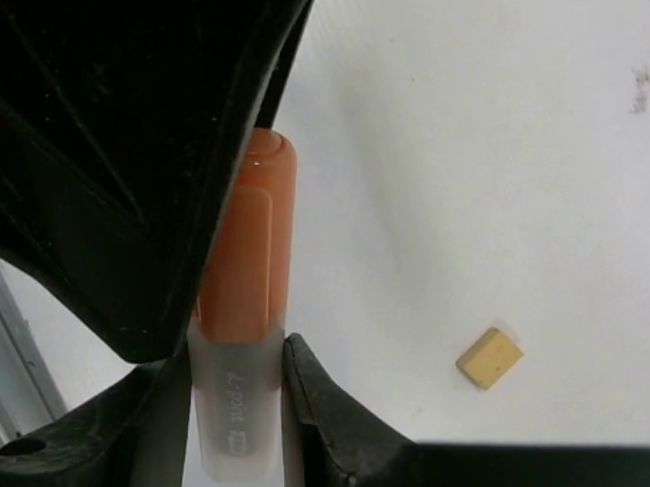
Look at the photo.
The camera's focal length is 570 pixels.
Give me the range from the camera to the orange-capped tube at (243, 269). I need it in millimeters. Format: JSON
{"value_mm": 109}
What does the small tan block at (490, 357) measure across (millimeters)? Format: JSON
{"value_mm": 36}
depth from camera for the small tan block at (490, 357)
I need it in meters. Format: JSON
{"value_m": 0.334}
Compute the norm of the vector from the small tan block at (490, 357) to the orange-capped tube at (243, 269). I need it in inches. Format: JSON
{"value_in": 10.6}
